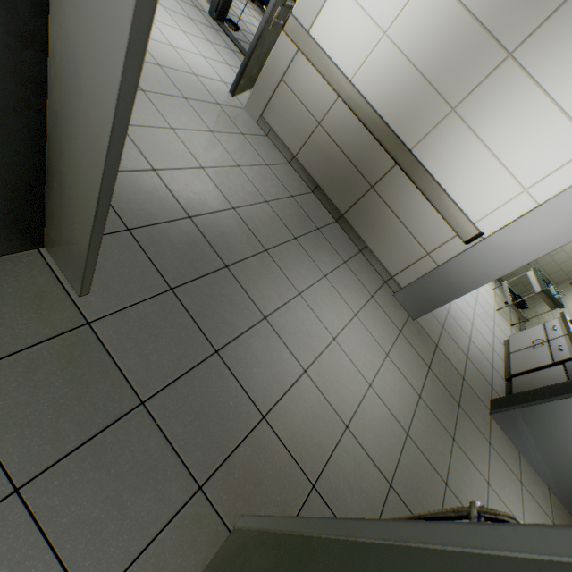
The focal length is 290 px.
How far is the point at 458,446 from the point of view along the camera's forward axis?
2.75 metres

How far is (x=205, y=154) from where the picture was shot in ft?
9.32

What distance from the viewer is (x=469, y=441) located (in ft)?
9.50

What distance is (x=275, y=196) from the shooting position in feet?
10.5

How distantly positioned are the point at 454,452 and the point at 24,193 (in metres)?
3.62

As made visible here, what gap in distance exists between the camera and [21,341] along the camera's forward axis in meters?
1.29

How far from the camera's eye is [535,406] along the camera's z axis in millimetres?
3094

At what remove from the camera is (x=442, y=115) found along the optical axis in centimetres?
275

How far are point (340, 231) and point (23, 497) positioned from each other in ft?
11.3

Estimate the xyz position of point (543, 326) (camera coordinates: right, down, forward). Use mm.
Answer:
(4156, 655, 4609)

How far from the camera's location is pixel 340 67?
3.10 metres

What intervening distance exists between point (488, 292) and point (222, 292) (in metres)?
6.31

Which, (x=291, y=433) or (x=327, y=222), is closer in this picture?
(x=291, y=433)

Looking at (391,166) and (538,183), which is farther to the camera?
(391,166)

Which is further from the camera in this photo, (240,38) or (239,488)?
(240,38)

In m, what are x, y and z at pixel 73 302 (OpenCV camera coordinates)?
(-1.11, 0.09, 1.50)

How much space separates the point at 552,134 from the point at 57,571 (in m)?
4.04

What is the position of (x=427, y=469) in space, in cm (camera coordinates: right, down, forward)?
(116, 151, 235)

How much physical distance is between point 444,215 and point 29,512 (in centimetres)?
360

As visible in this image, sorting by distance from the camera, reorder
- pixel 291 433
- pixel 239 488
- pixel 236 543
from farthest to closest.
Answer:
1. pixel 291 433
2. pixel 239 488
3. pixel 236 543

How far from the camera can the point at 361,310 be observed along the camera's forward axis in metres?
3.00

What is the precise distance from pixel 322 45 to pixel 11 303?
3.66 metres

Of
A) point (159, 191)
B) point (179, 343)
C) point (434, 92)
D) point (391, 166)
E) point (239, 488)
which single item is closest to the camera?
point (239, 488)
